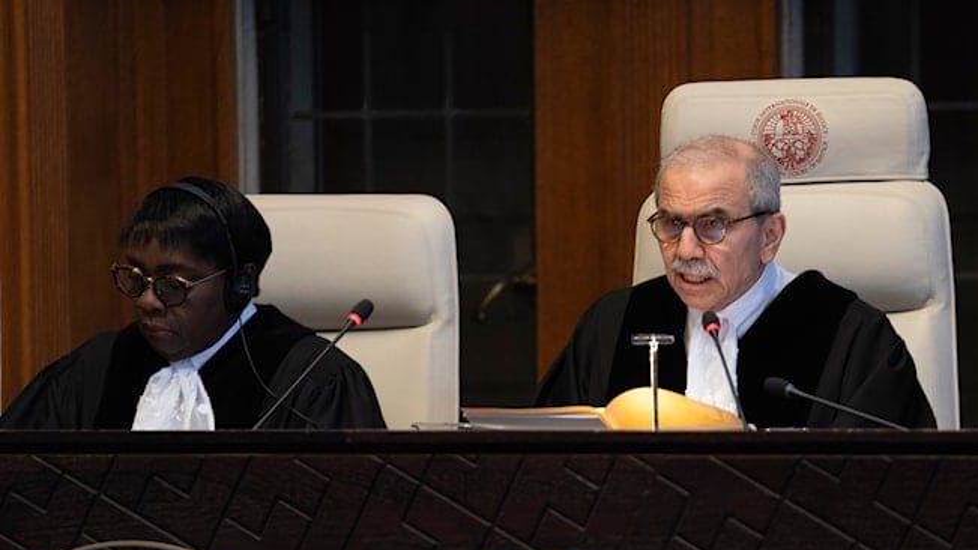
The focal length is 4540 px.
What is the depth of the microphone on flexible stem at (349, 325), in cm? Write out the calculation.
Endpoints: (369, 299), (259, 429)
Actual size ≈ 26.3 cm
Apparent size = √((369 − 259)² + (429 − 299)²) = 170 px
Depth = focal length × actual size / apparent size = 4540 × 26.3 / 170 = 702.4 cm
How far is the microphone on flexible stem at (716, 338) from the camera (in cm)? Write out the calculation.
Endpoints: (710, 311), (742, 427)
Actual size ≈ 18.7 cm
Apparent size = √((742 − 710)² + (427 − 311)²) = 120 px
Depth = focal length × actual size / apparent size = 4540 × 18.7 / 120 = 707.5 cm
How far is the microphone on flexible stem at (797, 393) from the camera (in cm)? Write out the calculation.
Endpoints: (763, 387), (909, 428)
Actual size ≈ 20.3 cm
Apparent size = √((909 − 763)² + (428 − 387)²) = 152 px
Depth = focal length × actual size / apparent size = 4540 × 20.3 / 152 = 606.3 cm
